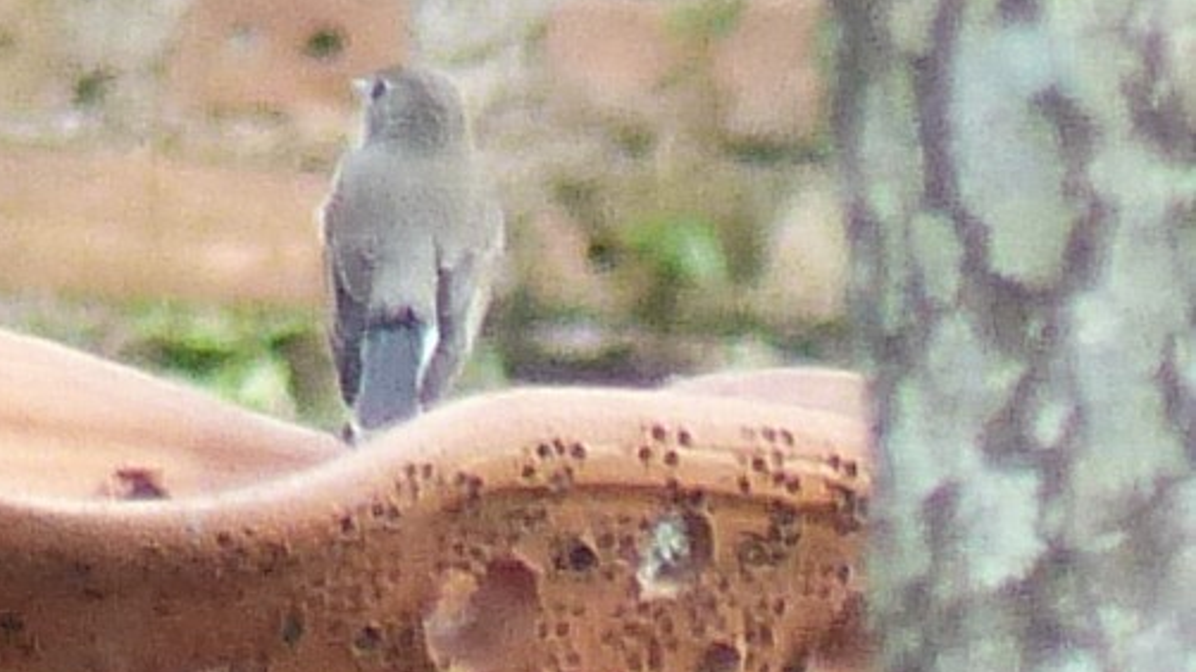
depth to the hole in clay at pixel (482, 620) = 139.4cm
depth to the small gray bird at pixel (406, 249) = 204.5cm
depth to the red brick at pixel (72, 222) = 207.5cm
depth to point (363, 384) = 198.4cm
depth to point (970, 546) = 114.7cm
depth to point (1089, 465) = 114.2cm
